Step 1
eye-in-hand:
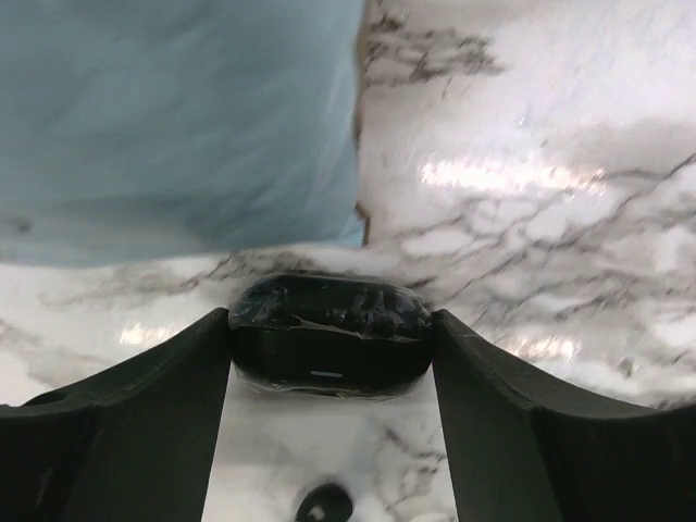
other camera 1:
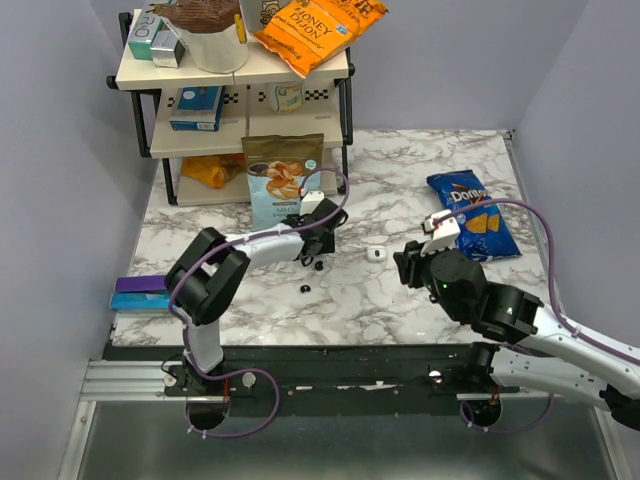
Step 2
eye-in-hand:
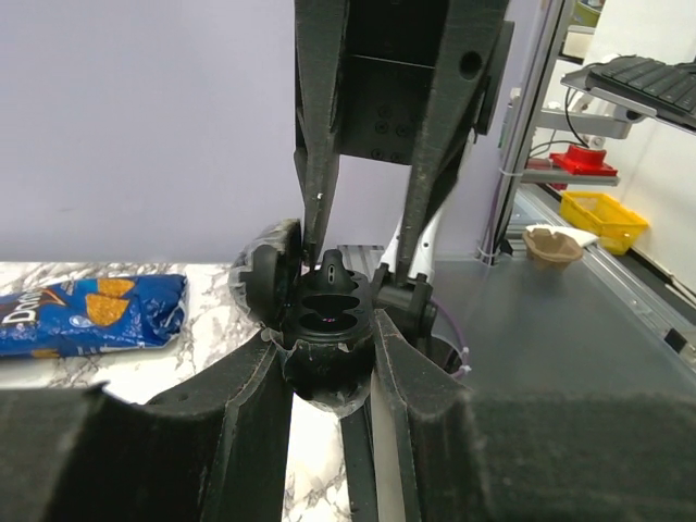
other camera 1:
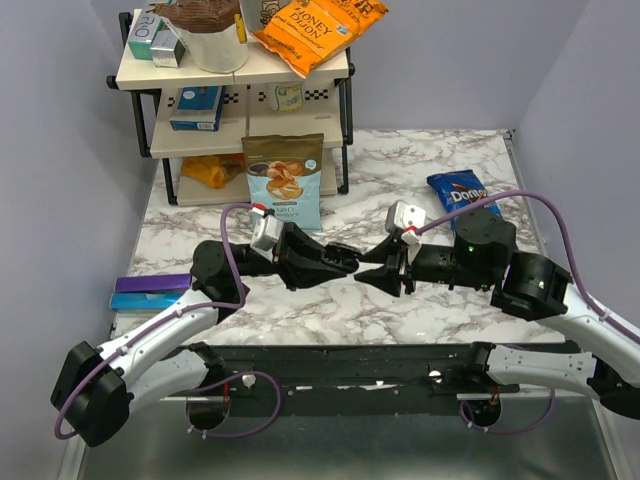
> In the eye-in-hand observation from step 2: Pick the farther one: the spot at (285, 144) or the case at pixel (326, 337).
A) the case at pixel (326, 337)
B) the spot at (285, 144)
B) the spot at (285, 144)
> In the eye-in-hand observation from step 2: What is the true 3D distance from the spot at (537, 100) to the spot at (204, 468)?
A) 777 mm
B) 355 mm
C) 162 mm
A) 777 mm
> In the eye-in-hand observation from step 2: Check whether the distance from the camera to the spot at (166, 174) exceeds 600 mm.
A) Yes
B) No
A) Yes
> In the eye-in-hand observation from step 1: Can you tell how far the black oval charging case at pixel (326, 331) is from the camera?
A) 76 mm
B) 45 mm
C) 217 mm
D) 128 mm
D) 128 mm
